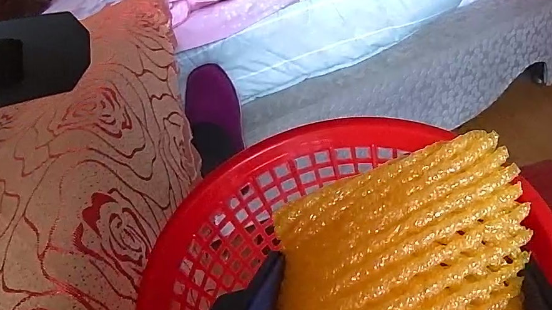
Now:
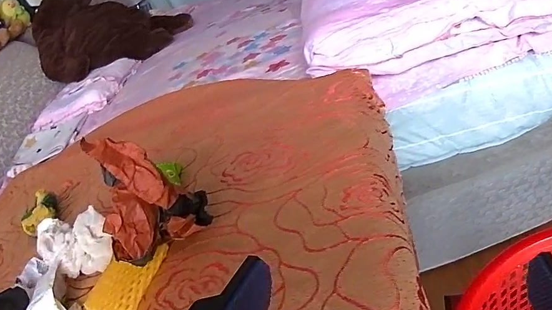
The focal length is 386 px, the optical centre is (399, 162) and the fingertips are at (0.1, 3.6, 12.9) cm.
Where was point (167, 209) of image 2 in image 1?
out of view
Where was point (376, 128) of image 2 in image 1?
[139, 44]
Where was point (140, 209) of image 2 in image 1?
out of view
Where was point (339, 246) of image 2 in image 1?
[41, 167]
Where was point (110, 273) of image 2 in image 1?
out of view
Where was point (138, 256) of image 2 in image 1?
out of view
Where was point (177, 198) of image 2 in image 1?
out of view
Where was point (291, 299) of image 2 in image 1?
out of view
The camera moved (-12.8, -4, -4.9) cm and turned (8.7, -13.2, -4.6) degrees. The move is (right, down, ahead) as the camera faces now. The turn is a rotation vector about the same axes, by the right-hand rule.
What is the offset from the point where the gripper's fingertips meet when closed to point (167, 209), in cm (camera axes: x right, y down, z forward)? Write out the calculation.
In image 1: out of view, so can't triangulate
Depth ≈ 21.7 cm
Right of the camera ≈ -15.0 cm
Down from the camera ≈ 3.1 cm
From the fingertips = (right, down, depth) − fingertips = (-15.0, 3.1, 21.7) − (0.1, 3.6, 12.9) = (-15.1, -0.5, 8.8) cm
Is that point where the fingertips would close? no
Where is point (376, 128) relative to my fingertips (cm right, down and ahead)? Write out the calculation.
In image 1: (139, 44)
Lens distortion: too large to triangulate
Depth ≈ 36.9 cm
Right of the camera = (x − centre x) × depth ÷ focal length = (376 − 399) × 36.9 ÷ 386 = -2.2 cm
Down from the camera = (y − centre y) × depth ÷ focal length = (128 − 162) × 36.9 ÷ 386 = -3.3 cm
From the fingertips = (right, down, depth) − fingertips = (-2.2, -3.3, 36.9) − (0.1, 3.6, 12.9) = (-2.3, -6.9, 24.0) cm
Is that point where the fingertips would close? no
